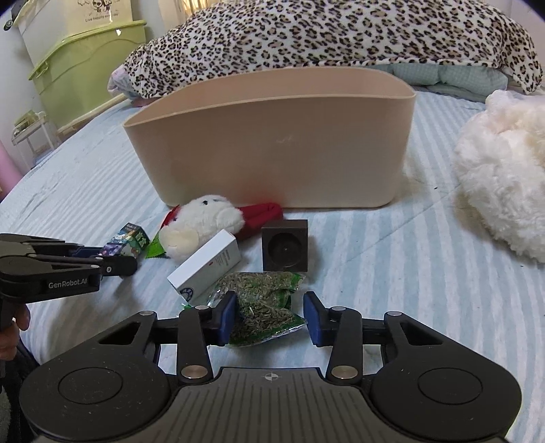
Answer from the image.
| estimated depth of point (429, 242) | 197 millimetres |
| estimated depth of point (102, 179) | 396 millimetres |
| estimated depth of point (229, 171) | 226 millimetres |
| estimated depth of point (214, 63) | 638 millimetres |
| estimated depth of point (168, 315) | 187 millimetres |
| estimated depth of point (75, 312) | 199 millimetres |
